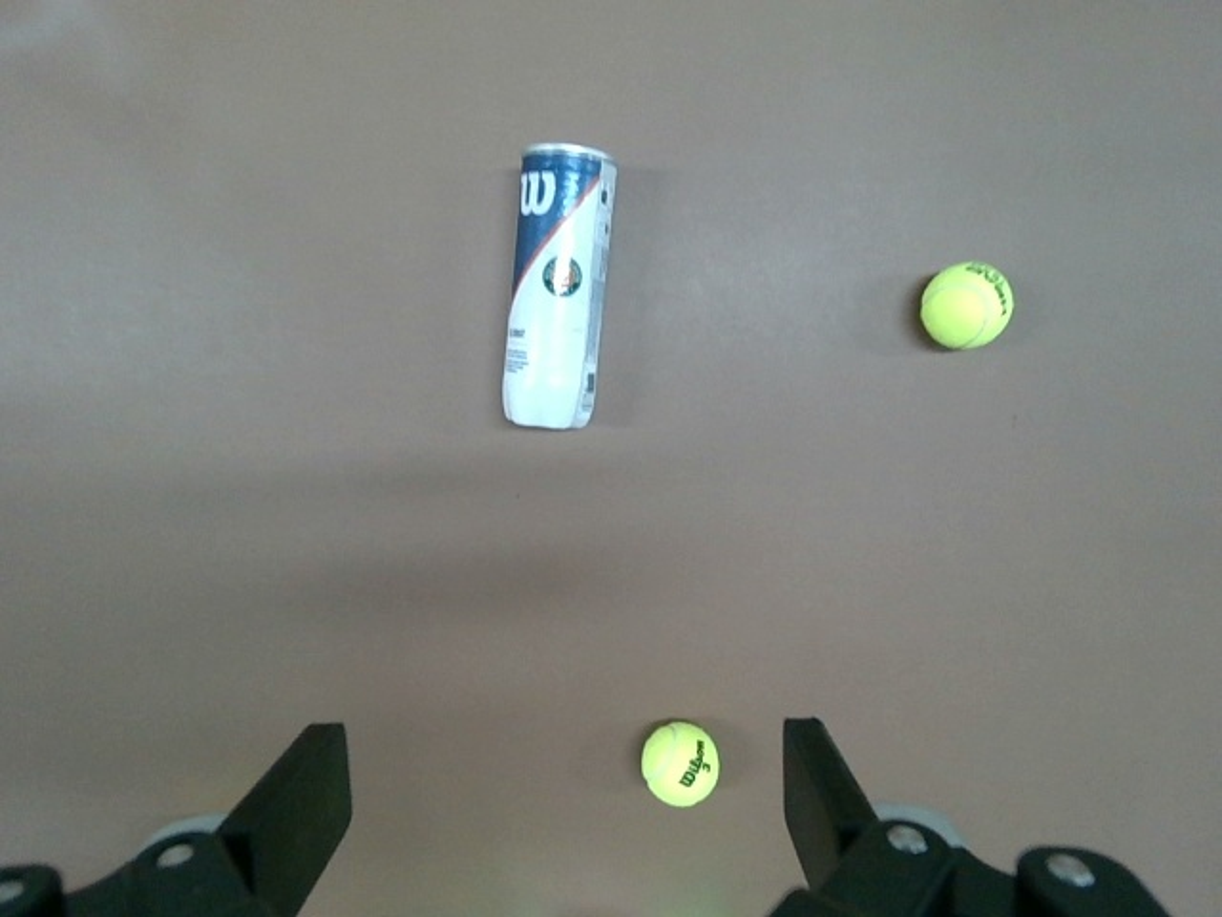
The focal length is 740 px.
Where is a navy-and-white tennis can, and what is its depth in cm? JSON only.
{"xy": [566, 201], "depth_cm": 54.5}
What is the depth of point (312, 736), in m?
0.162
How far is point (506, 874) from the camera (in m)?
0.707
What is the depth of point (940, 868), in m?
0.098
